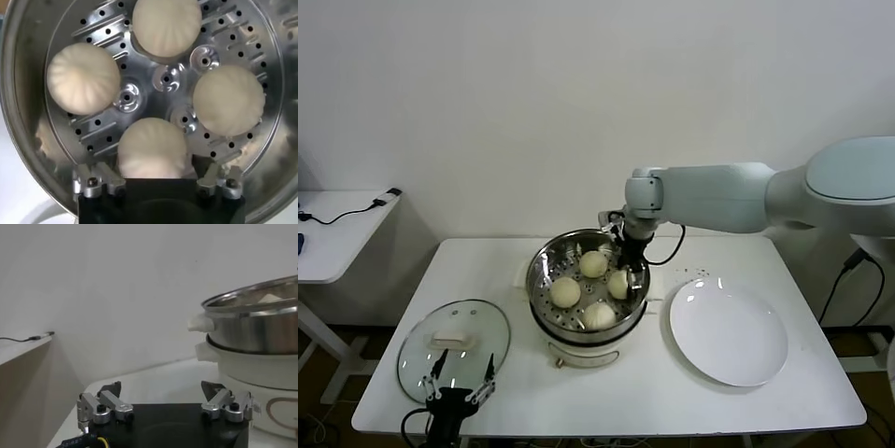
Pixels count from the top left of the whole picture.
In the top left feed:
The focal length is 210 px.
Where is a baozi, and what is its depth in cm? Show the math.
Pixel: (153, 147)
Opposite edges: (118, 148), (187, 148)
Apparent size = 187 - 118 = 69 px
Actual size ≈ 7.8 cm
Depth = focal length · actual size / apparent size = 210 · 7.8 / 69 = 23.7 cm
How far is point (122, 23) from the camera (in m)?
0.25
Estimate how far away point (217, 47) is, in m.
0.25
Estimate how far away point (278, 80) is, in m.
0.24
